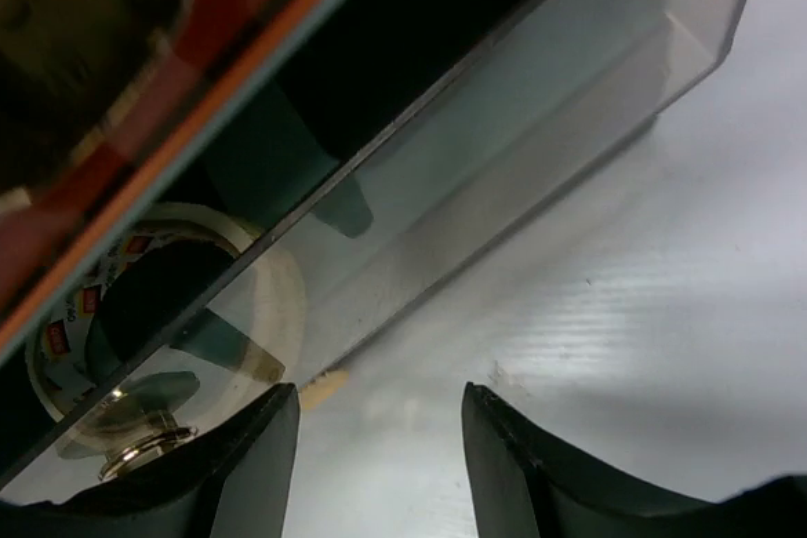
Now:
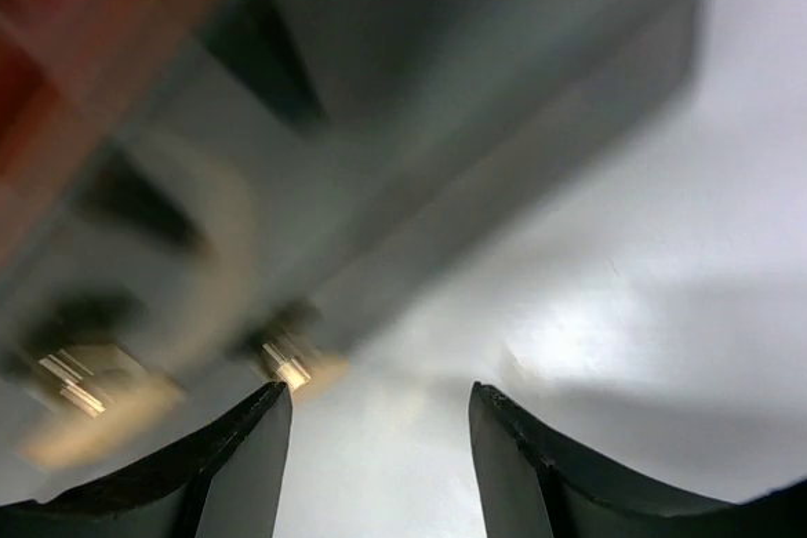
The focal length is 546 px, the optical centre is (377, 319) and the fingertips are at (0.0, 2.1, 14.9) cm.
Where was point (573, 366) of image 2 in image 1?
[553, 367]
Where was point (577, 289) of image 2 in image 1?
[555, 300]
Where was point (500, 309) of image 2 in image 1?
[489, 320]
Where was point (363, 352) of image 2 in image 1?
[364, 361]
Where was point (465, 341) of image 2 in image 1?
[458, 348]
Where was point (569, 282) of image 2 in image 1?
[548, 294]
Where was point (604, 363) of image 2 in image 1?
[581, 364]
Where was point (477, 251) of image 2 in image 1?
[468, 269]
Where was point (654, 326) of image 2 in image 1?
[624, 331]
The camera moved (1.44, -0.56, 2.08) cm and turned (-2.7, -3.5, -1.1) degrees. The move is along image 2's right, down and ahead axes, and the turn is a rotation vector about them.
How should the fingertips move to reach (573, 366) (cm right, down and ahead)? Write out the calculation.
Same point in image 1: (553, 367)
Lens distortion: small
Corrected for the turn = (553, 367) rotated by (2.7, 3.5, 1.1) degrees = (589, 346)
Disparity in y = 346 − 366 = -20 px
Pixels from centre = 346 − 319 = 27 px
Depth = (focal length × move down − pixels from centre × move ahead) / disparity = (546 × (-0.56) − 27 × 2.08) / (-20) = (-305.76 − 56.16) / (-20) = -361.92 / (-20) = 18.1 cm
Right of the camera = (x − centre x) × depth / focal length = (573 − 377) × 18.1 / 546 = 6.5 cm
Down from the camera = (y − centre y) × depth / focal length = (366 − 319) × 18.1 / 546 = 1.6 cm
Offset = (right, down, depth) − fingertips = (6.5, 1.6, 18.1) − (0.0, 2.1, 14.9) = (6.5, -0.5, 3.2) cm
Is that point where the fingertips would close? no
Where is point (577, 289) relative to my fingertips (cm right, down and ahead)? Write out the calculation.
Same point in image 1: (555, 300)
Lens distortion: small
Corrected for the turn = (555, 300) rotated by (2.7, 3.5, 1.1) degrees = (594, 277)
Disparity in x = 594 − 577 = 17 px
Pixels from centre = 594 − 377 = 217 px
Depth = (focal length × move right − pixels from centre × move ahead) / disparity = (546 × 1.44 − 217 × 2.08) / 17 = (786.24 − 451.36) / 17 = 334.88 / 17 = 19.7 cm
Right of the camera = (x − centre x) × depth / focal length = (577 − 377) × 19.7 / 546 = 7.2 cm
Down from the camera = (y − centre y) × depth / focal length = (289 − 319) × 19.7 / 546 = -1.1 cm
Offset = (right, down, depth) − fingertips = (7.2, -1.1, 19.7) − (0.0, 2.1, 14.9) = (7.2, -3.2, 4.8) cm
Is that point where the fingertips would close? no
